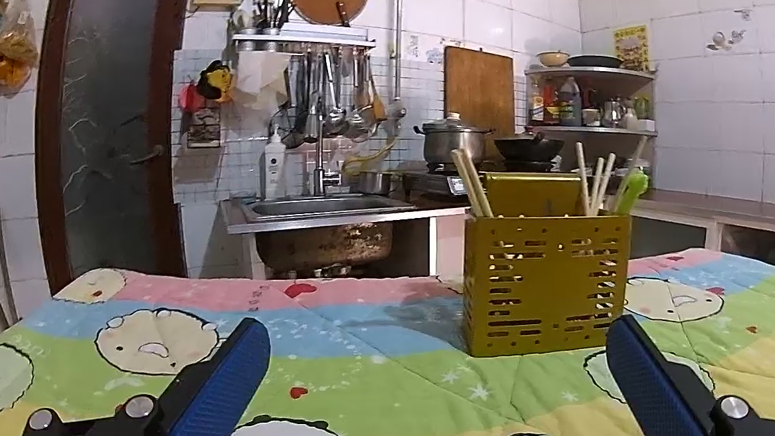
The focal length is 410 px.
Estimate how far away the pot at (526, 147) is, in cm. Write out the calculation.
Actual size ≈ 29.1 cm
Edge pixels: (498, 149), (563, 146)
Size in the image = √((563 - 498)² + (149 - 146)²) = 65 px
Distance from the camera = focal length · actual size / size in the image = 410 · 29.1 / 65 = 183.6 cm
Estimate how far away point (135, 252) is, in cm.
130.2
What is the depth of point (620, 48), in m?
2.188
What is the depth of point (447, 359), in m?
0.346
